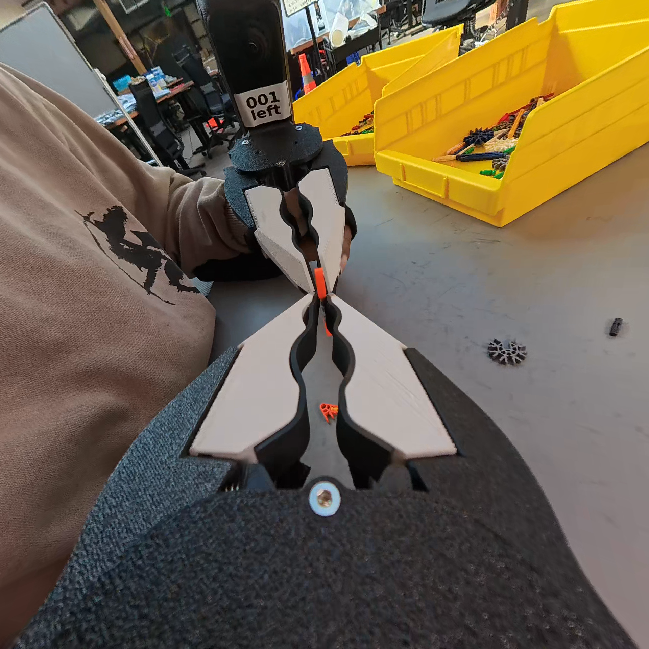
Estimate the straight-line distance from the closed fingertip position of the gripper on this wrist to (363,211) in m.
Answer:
0.28

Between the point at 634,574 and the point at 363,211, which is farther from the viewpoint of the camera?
the point at 363,211

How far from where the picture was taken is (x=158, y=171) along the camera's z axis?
13.92 inches

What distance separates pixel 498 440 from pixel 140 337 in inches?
9.64

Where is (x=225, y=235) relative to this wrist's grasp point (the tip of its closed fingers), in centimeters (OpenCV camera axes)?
(-12.2, -9.6, 18.4)

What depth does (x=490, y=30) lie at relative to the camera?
3093mm

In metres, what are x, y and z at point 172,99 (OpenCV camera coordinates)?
(-2.055, -3.048, 3.684)

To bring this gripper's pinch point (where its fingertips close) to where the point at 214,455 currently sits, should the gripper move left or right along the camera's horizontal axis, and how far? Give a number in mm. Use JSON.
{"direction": "left", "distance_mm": 26}

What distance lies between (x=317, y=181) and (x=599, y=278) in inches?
8.87

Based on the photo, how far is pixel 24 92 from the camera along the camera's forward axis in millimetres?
236

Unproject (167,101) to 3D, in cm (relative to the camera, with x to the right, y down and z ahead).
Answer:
(-212.9, -303.3, 369.9)

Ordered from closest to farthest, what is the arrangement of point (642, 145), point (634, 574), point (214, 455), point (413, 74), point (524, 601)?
point (524, 601), point (214, 455), point (634, 574), point (642, 145), point (413, 74)

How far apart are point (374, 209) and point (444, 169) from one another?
11.0cm

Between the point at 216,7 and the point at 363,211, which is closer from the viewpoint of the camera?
the point at 216,7

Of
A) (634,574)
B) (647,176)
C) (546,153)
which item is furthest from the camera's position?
(647,176)

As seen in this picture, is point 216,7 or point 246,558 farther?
point 216,7

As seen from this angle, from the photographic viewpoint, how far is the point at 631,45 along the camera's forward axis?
0.31m

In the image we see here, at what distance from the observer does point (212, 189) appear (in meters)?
0.33

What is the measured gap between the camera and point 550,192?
10.59 inches

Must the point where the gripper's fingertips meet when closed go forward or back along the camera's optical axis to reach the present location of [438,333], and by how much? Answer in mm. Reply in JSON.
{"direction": "forward", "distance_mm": 69}

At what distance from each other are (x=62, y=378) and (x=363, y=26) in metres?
2.83

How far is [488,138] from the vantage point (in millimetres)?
377

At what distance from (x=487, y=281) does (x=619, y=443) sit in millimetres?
138

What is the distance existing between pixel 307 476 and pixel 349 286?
0.18m

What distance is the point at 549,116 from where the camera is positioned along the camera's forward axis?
201mm

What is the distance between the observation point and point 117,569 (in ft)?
0.14

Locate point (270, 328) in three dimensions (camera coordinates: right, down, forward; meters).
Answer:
(-0.021, 0.002, 0.108)
